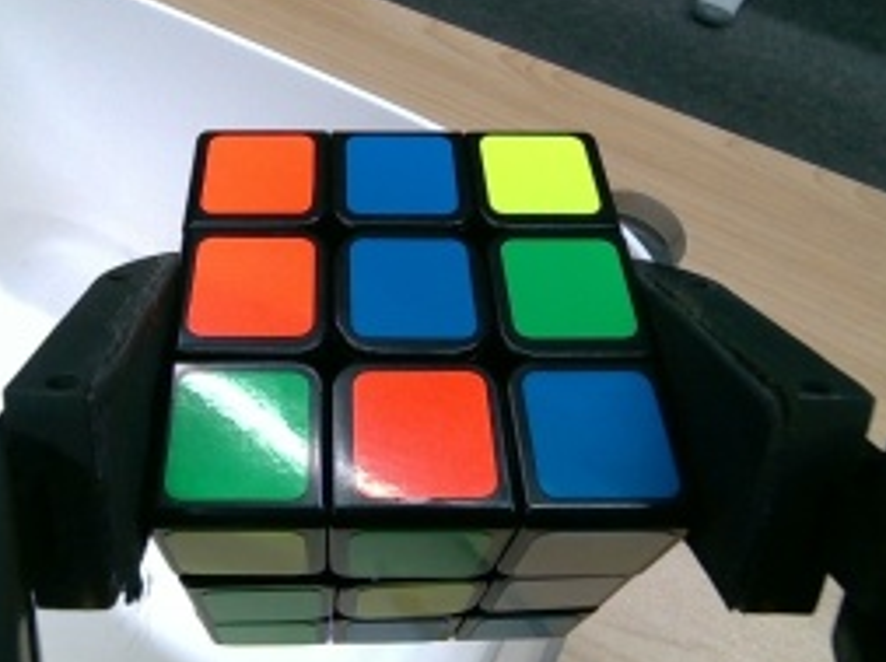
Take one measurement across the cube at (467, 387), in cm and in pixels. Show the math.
Real span ≈ 5.6 cm
Endpoints: (169, 387), (656, 387)
Span in the image = 656 - 169 = 487 px
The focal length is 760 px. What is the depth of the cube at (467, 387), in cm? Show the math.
Distance = focal length · real span / span in the image = 760 · 5.6 / 487 = 8.7 cm
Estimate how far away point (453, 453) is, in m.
0.082
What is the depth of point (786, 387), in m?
0.069
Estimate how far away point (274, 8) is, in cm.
43.3
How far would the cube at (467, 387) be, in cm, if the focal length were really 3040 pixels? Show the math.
Distance = focal length · real span / span in the image = 3040 · 5.6 / 487 = 35.0 cm
